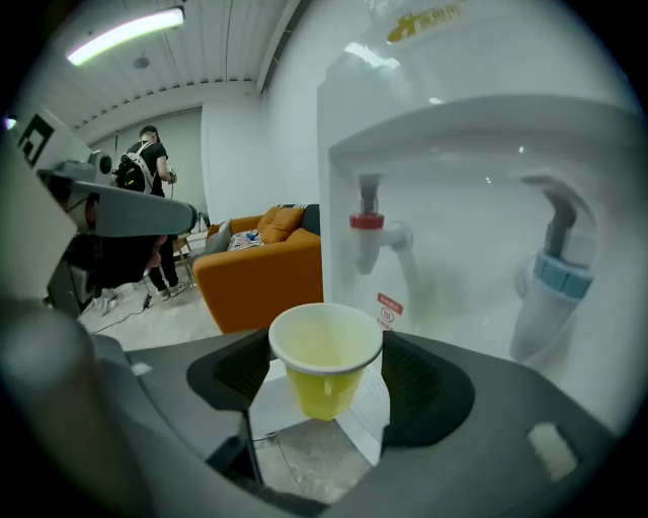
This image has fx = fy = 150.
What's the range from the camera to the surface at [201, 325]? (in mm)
Estimated at 806 mm.
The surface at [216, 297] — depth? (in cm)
That's 43.3 cm.
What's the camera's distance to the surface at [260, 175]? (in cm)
The surface at [260, 175] sits about 212.8 cm away.
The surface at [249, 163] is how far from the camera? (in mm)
Looks like 2006 mm.
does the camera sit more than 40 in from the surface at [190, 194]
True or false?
true
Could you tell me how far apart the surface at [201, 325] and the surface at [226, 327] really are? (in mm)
The distance is about 599 mm.
